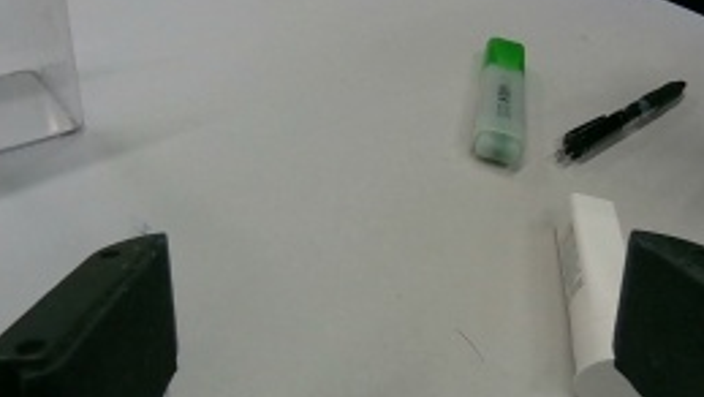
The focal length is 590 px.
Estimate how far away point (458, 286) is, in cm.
22.1
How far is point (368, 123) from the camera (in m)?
0.294
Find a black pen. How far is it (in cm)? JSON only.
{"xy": [607, 126], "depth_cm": 31.4}
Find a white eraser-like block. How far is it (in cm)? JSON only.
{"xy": [593, 251], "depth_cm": 21.7}
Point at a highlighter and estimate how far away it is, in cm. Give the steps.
Position in the image: (501, 118)
Edge pixels: (479, 103), (523, 103)
Span in the image = 523 - 479 = 44 px
Real span ≈ 2.3 cm
Distance from the camera = focal length * real span / span in the image = 590 * 2.3 / 44 = 30.8 cm
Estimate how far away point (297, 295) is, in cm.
20.5
